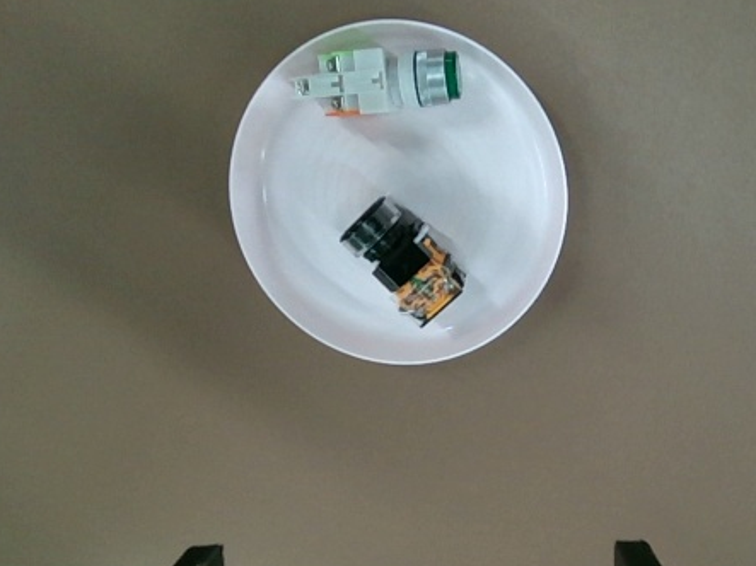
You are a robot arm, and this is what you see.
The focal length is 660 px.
1. In the wrist view, how should the gripper be shifted to sit in line with the plate at pixel column 502, row 191?
right: 3.4 cm, up: 10.3 cm
